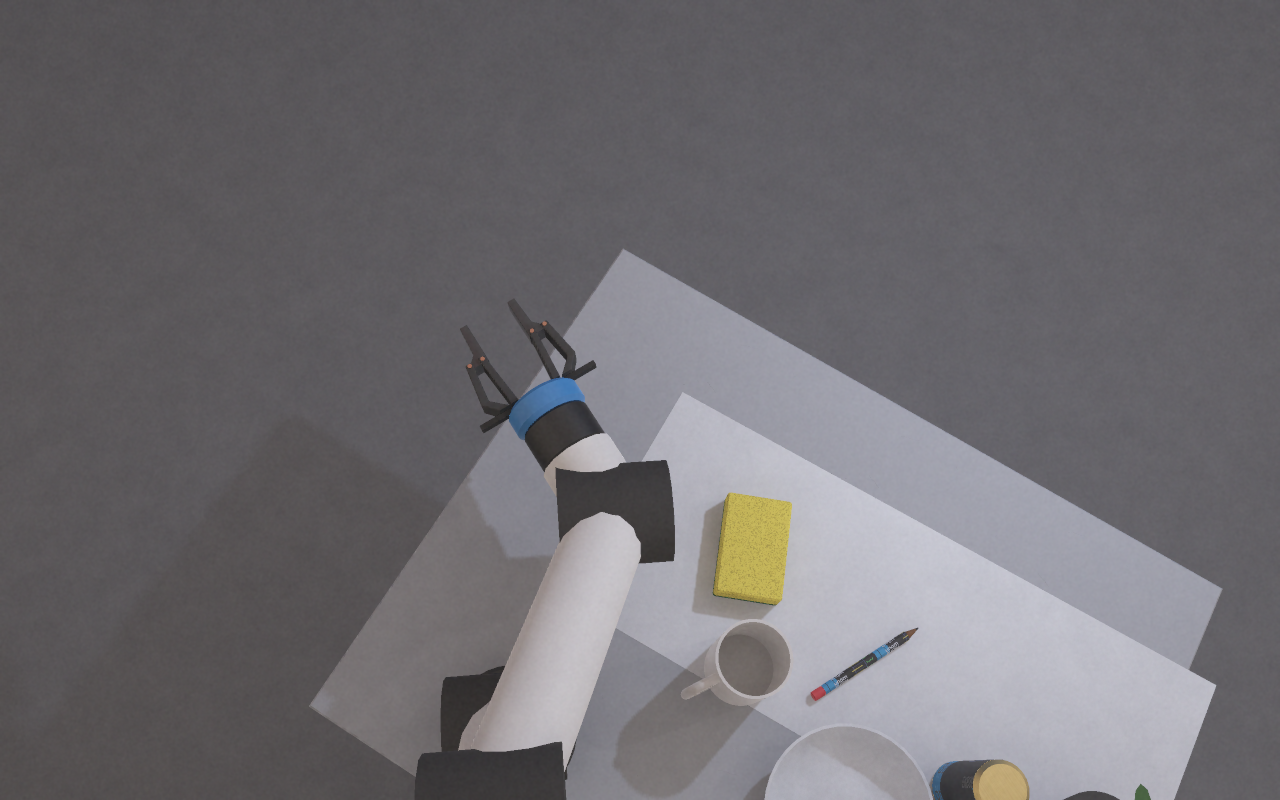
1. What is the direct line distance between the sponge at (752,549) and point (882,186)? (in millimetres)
I'd say 1166 millimetres.
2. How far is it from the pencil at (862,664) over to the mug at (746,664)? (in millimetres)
Around 123 millimetres, point to point.
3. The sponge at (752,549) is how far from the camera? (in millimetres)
1172 millimetres.
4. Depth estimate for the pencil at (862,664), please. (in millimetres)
Roughly 1160 millimetres.
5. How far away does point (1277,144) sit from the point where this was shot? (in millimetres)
2201 millimetres.
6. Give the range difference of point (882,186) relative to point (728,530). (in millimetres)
Depth difference is 946 millimetres.
